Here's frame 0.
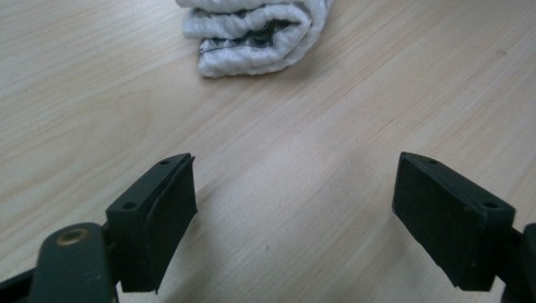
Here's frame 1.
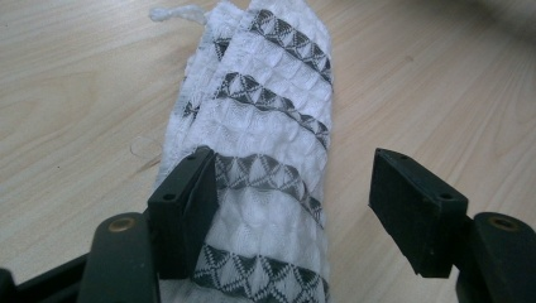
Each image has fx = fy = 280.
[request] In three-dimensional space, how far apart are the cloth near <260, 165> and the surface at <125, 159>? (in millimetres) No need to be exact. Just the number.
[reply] 68
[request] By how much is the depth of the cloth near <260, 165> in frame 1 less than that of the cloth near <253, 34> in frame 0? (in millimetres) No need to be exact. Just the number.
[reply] 26
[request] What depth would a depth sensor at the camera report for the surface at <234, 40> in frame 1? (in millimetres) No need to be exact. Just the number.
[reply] 128
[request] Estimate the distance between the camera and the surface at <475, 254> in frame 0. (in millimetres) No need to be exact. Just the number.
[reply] 63
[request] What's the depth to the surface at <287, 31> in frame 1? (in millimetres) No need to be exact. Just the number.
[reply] 135
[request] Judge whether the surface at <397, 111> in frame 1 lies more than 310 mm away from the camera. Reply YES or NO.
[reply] NO
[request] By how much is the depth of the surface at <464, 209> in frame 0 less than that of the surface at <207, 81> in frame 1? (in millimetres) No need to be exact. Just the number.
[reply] 60
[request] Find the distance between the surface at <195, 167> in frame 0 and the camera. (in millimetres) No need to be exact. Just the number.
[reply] 121
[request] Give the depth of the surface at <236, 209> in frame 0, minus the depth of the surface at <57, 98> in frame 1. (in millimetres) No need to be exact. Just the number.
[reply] -22
